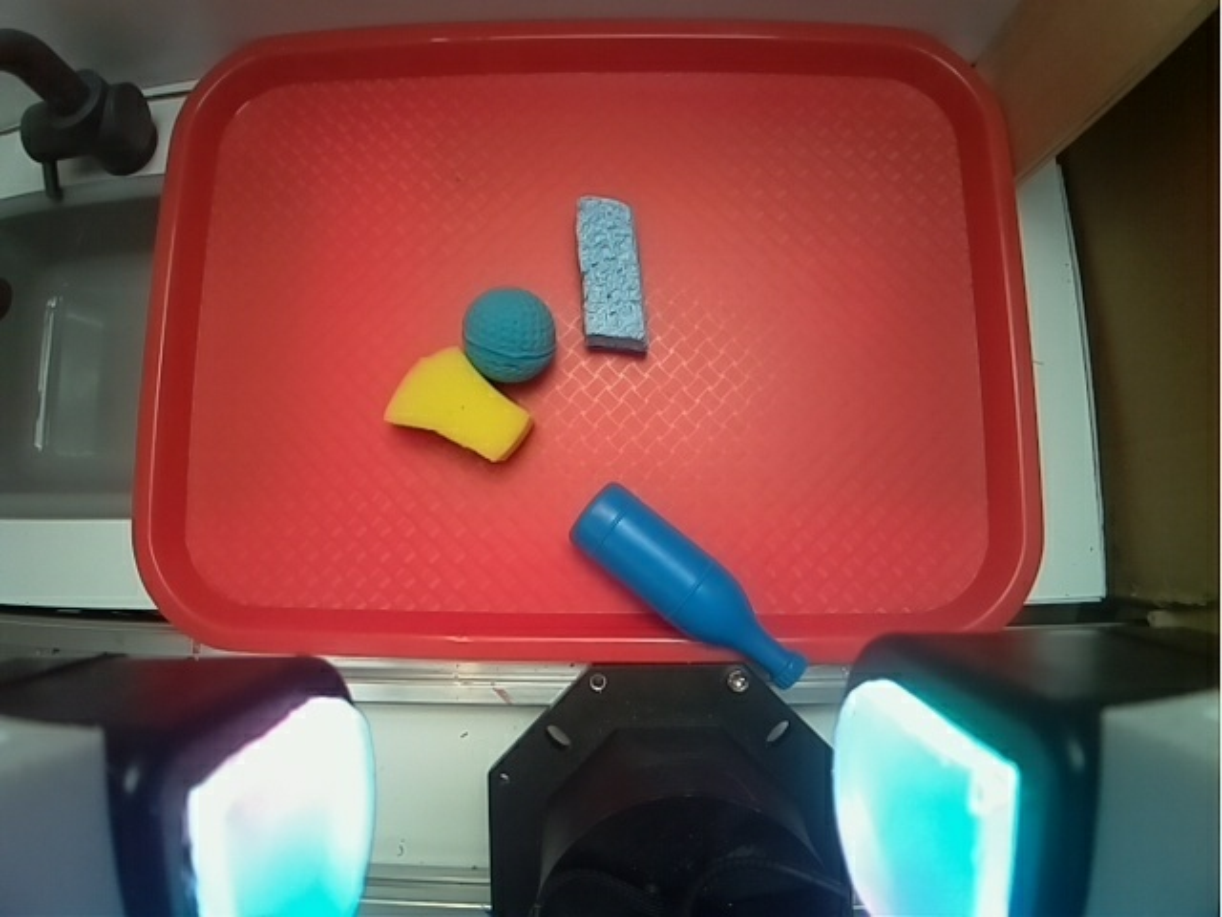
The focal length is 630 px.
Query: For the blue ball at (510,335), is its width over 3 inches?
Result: nope
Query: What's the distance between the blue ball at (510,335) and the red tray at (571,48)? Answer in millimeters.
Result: They're about 161 millimeters apart.
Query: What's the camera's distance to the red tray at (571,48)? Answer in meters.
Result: About 0.309 meters from the camera.
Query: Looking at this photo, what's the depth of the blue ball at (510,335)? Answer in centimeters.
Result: 27.1 centimeters.
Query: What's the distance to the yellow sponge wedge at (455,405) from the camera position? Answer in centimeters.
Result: It's 27.1 centimeters away.
